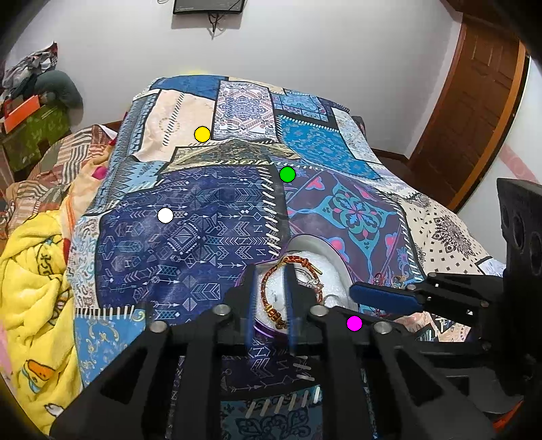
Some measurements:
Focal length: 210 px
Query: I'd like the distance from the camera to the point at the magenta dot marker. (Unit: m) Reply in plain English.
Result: 0.071 m from the camera.
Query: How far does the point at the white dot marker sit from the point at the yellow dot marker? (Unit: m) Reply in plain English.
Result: About 0.315 m, straight-line.
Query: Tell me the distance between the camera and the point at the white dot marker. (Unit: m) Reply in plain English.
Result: 0.192 m.
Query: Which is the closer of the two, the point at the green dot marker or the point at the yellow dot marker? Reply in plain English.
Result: The point at the green dot marker.
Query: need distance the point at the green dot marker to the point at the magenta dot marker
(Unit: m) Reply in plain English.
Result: Just about 0.215 m.
